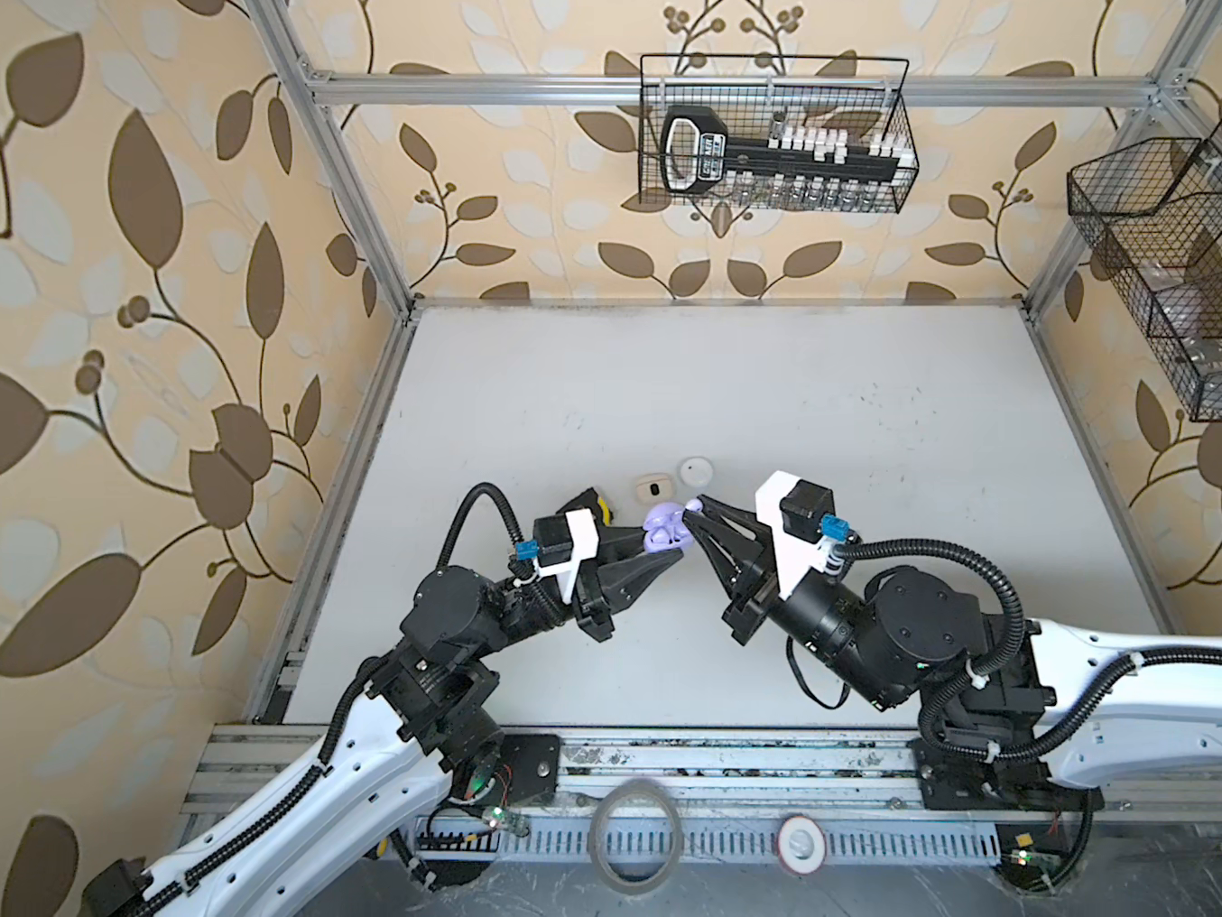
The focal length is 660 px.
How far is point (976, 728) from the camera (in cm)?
45.1
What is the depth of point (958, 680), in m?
0.414
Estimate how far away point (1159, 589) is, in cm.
93.4
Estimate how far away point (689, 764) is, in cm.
75.8
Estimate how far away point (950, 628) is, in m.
0.415
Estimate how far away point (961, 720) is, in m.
0.451
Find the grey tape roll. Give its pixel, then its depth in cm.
(599, 820), 68.6 cm
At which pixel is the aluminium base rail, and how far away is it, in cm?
(652, 799), 69.7 cm
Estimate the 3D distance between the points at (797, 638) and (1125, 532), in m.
0.768
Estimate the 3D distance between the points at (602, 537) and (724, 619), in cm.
13.3
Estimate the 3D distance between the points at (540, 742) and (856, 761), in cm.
36.6
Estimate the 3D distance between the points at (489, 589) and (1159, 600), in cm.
92.0
